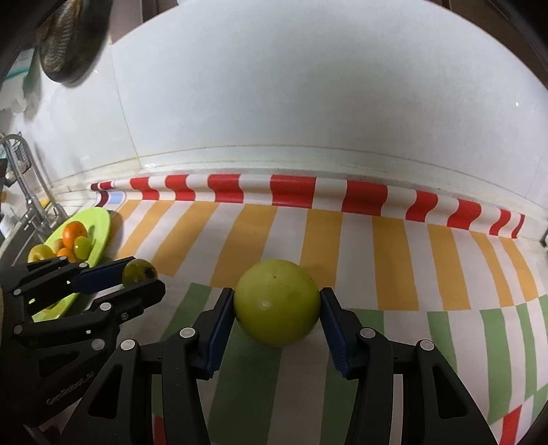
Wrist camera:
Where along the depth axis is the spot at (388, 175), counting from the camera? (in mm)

About 191 mm.

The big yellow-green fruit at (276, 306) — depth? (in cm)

Roughly 9.5 cm.

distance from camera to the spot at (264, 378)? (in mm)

It's about 111 mm away.

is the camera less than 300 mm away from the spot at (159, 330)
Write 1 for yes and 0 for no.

1

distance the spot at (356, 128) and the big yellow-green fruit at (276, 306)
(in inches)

I get 6.9 in.

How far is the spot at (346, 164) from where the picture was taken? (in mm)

The depth is 200 mm.

